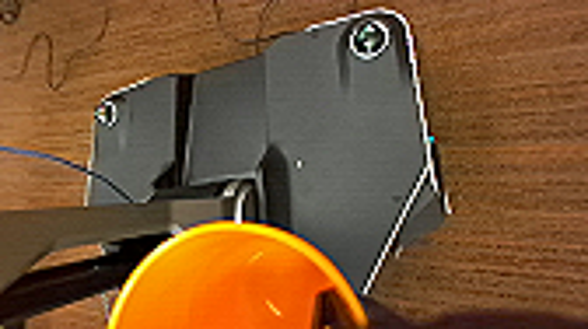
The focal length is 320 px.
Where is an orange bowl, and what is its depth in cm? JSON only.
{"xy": [236, 278], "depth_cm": 16.3}
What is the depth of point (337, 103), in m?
0.463
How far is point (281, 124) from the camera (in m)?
0.489
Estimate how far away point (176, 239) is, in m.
0.132
